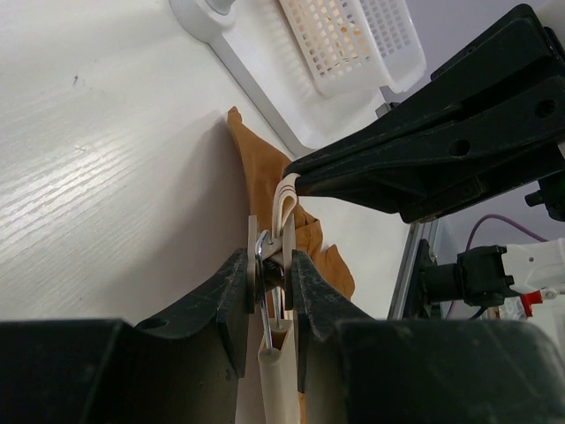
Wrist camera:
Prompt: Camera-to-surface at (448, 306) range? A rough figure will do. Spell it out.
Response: Six hundred thirty-five millimetres.

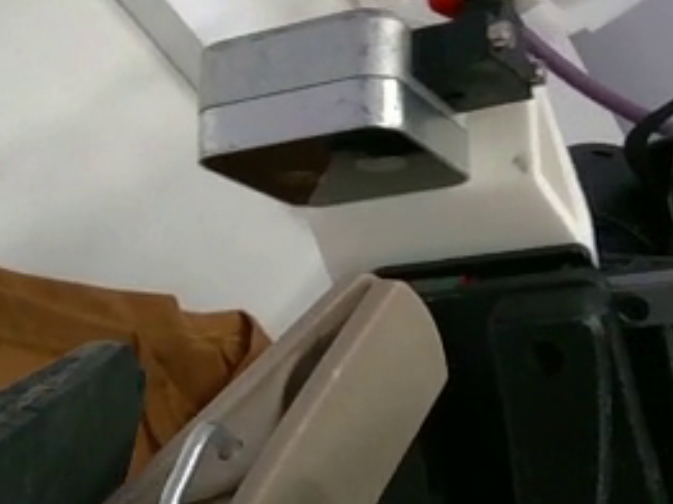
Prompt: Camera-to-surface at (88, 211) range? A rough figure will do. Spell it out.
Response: Three hundred forty-nine millimetres.

